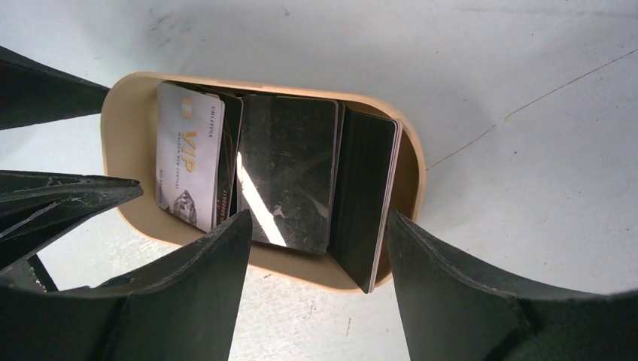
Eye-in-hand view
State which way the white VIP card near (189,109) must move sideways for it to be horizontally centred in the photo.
right
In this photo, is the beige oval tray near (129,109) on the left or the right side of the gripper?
left
